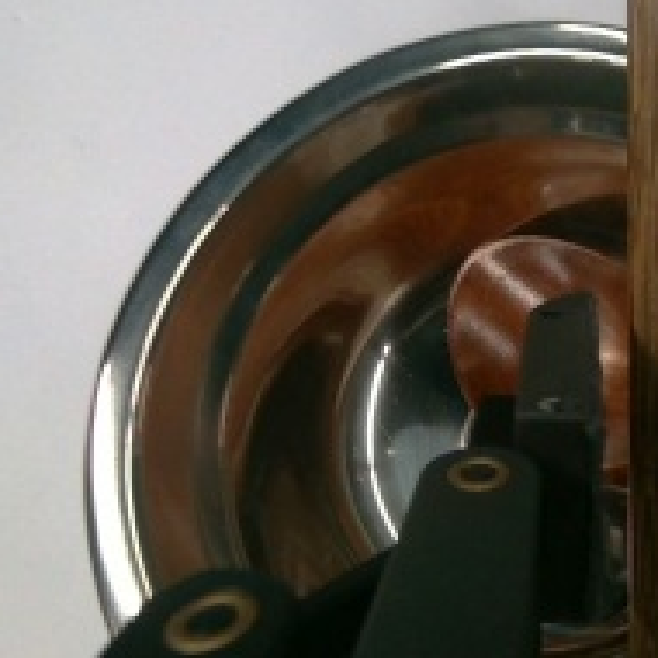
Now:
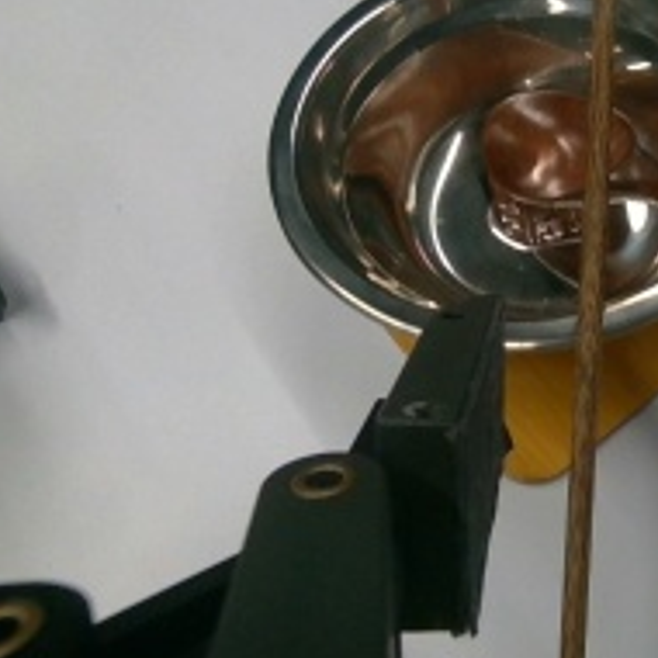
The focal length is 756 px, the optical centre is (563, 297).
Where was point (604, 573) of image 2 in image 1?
out of view
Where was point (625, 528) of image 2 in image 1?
out of view
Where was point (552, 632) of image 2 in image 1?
out of view
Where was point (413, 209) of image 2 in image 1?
[349, 433]
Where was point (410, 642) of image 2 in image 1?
out of view
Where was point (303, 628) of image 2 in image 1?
on the gripper
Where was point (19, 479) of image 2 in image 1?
out of view
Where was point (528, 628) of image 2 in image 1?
out of view
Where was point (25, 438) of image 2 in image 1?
out of view
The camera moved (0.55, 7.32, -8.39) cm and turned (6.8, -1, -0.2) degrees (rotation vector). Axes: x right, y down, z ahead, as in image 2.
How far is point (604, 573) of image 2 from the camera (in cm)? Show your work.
Match in image 1: out of view, so can't triangulate
Depth ≈ 19.1 cm
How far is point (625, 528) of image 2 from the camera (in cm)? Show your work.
Match in image 1: out of view, so can't triangulate
Depth ≈ 19.6 cm
